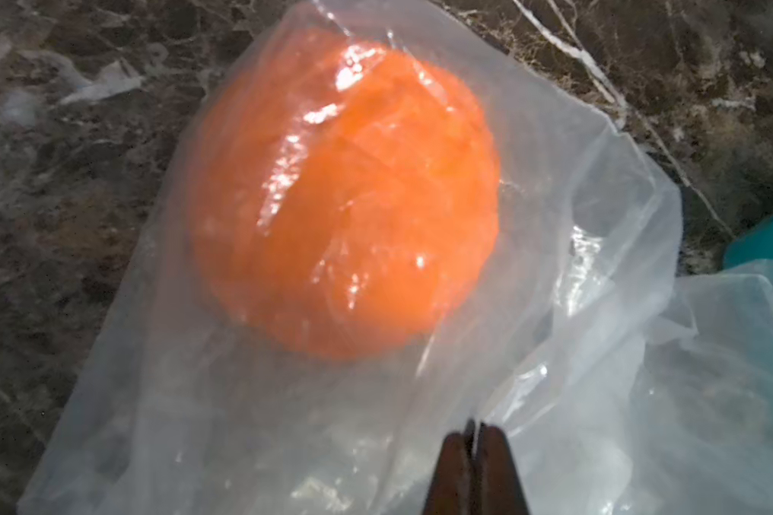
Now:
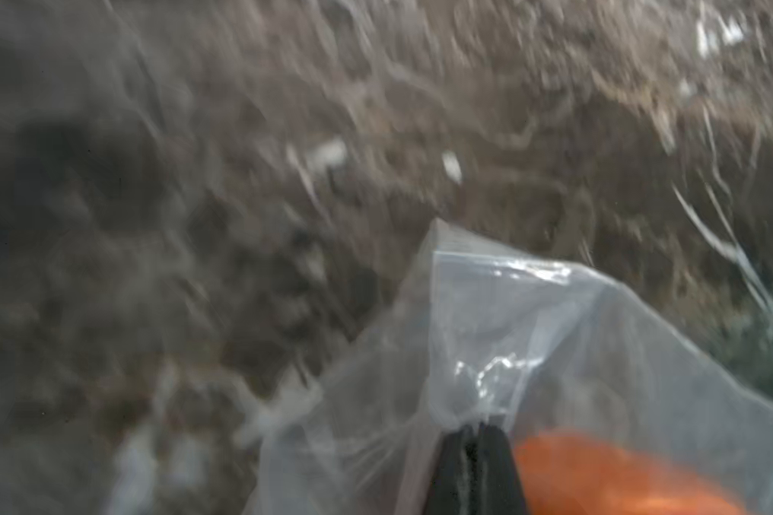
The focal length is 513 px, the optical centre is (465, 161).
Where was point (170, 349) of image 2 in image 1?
[3, 27]
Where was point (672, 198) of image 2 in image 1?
[508, 1]
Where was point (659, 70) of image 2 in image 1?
out of view
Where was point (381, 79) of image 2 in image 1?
out of view
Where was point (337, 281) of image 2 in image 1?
[157, 7]
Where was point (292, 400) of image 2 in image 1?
[115, 81]
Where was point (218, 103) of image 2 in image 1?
out of view
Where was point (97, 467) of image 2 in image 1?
out of view
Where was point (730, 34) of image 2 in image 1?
out of view
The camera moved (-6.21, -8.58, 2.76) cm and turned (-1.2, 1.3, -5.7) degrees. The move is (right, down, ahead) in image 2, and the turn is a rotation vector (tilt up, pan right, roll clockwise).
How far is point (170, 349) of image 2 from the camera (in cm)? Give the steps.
Match in image 1: (3, 27)
Lens distortion: small, but non-square pixels can throw off triangulation
Depth: about 10.7 cm
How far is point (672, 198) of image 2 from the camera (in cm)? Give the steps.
Match in image 1: (508, 1)
Lens distortion: small, but non-square pixels can throw off triangulation
Depth: about 20.6 cm
